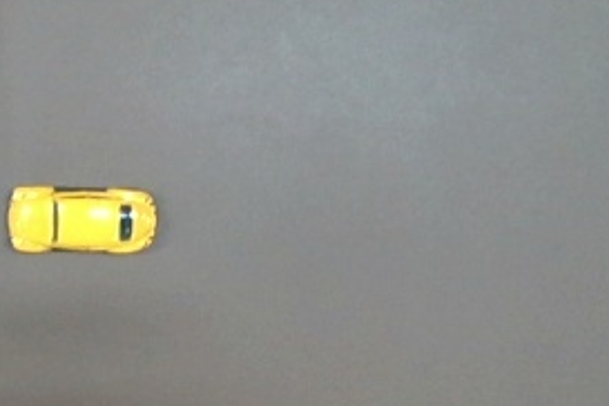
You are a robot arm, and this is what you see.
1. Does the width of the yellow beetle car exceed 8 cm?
no
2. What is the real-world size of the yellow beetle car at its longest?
10.4 cm
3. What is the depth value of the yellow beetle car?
61.0 cm
